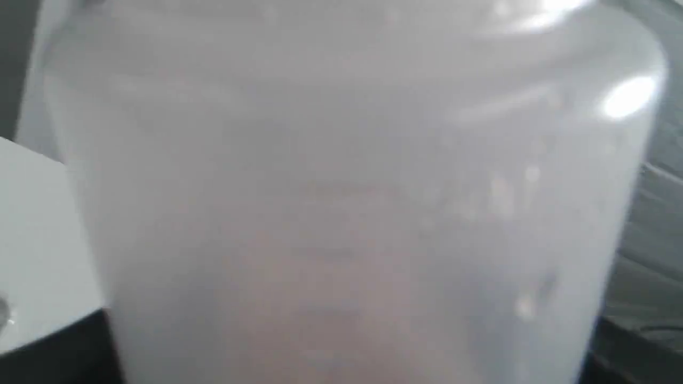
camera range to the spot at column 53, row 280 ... 44 cm
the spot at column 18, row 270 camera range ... 43 cm
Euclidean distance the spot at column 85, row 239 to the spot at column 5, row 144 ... 16 cm
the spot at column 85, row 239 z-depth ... 49 cm
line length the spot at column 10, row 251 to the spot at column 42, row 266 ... 3 cm
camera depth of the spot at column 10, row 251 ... 44 cm
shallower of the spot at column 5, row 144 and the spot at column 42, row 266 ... the spot at column 42, row 266
